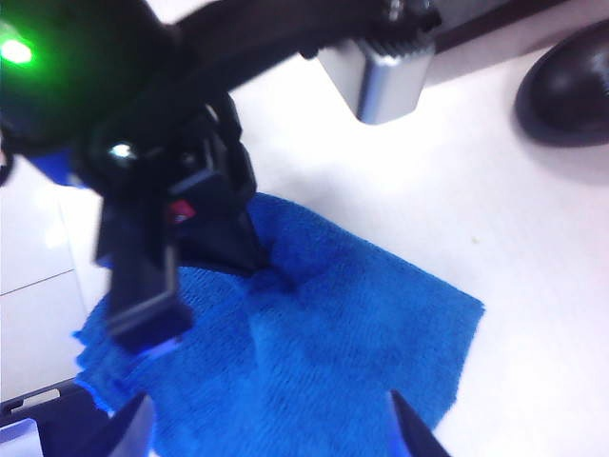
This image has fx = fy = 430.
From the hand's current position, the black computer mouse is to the right.
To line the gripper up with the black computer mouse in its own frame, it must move 3.0 cm up.
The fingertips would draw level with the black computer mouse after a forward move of 15.4 cm.
